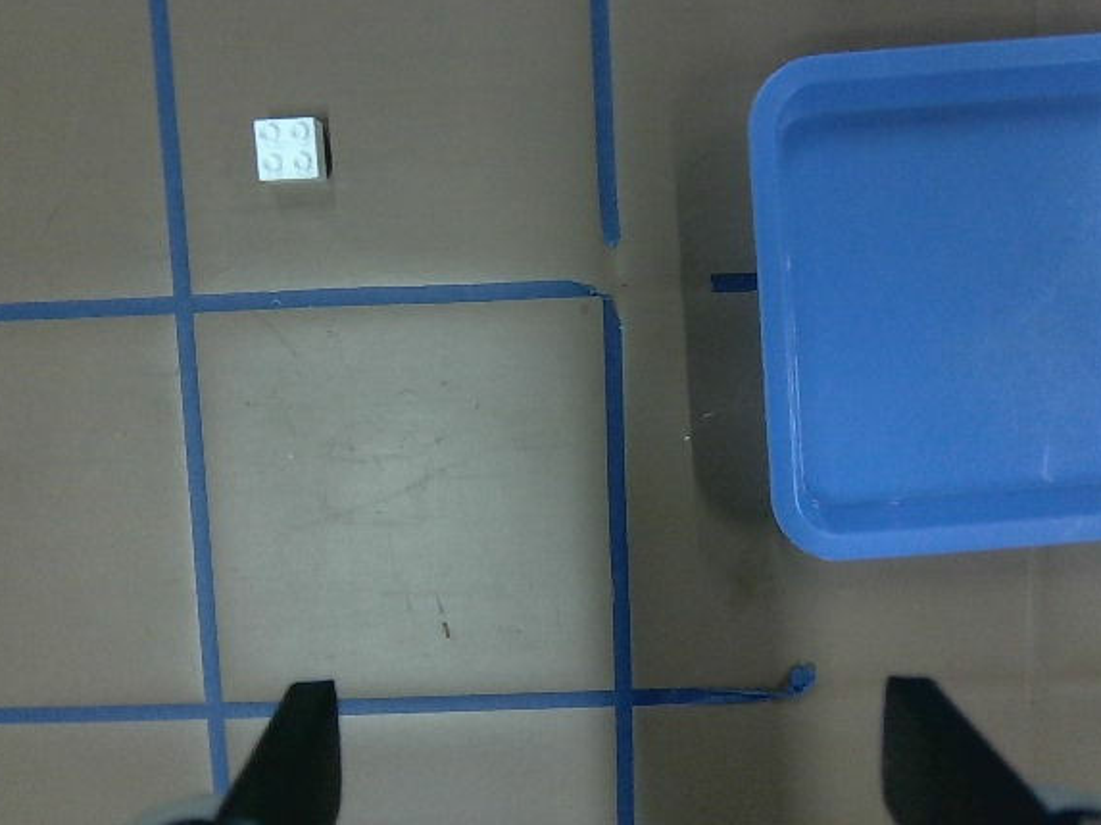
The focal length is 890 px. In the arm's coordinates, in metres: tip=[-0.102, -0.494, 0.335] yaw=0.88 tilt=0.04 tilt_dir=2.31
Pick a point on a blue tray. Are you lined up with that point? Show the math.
Blue tray: pixel (957, 195)
Where the gripper would land: (569, 424)
Gap right in the picture ≈ 0.219 m
Gap up in the picture ≈ 0.125 m
Picture right, in the arm's axes = (cos(yaw), sin(yaw)) = (cos(0.88), sin(0.88)) = (0.637, 0.771)
Picture up, in the arm's axes = (-sin(yaw), cos(yaw)) = (-0.771, 0.637)
Move = gap right · picture right + gap up · picture up = 0.219 · (0.637, 0.771) + 0.125 · (-0.771, 0.637) = (0.043, 0.248) m
Goal = tip + move = (-0.102, -0.494) + (0.043, 0.248) = (-0.059, -0.246) m
Length of the move = √(0.043² + 0.248²) = 0.252 m
Lined up (within 0.02 m)? 0.252 ≥ 0.02, so no
